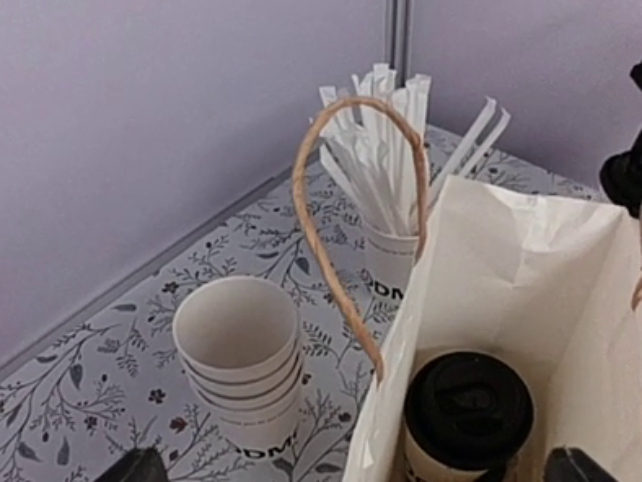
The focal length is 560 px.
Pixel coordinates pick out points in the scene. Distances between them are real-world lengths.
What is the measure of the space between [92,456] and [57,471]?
0.04 meters

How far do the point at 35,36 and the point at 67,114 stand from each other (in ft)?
0.29

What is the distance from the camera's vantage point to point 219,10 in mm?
588

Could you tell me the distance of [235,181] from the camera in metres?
0.74

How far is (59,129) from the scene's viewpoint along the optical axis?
497 millimetres

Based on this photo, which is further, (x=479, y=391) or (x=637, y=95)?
(x=637, y=95)

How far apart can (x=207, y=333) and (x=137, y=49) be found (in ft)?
1.02

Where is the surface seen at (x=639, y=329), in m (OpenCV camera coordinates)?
(0.147, 0.044, 0.227)

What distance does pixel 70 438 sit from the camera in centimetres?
47.1

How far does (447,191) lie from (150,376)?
1.196 feet

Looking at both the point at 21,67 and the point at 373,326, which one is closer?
the point at 21,67

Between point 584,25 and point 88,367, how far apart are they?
0.76 metres

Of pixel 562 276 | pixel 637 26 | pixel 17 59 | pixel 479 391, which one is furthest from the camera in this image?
pixel 637 26

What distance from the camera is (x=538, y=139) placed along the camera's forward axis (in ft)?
2.69

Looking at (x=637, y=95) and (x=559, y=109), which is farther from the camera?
(x=559, y=109)

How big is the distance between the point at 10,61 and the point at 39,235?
0.18m

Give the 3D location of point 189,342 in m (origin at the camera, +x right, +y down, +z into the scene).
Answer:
(-0.093, 0.073, 0.384)

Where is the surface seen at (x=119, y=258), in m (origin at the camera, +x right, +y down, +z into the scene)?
(-0.237, 0.022, 0.628)

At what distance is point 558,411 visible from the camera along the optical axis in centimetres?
34.2

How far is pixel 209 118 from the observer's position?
0.65 m

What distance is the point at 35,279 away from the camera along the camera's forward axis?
542mm

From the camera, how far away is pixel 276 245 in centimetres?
67.1

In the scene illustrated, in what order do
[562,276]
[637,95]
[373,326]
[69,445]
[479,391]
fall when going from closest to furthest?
[562,276], [479,391], [69,445], [373,326], [637,95]
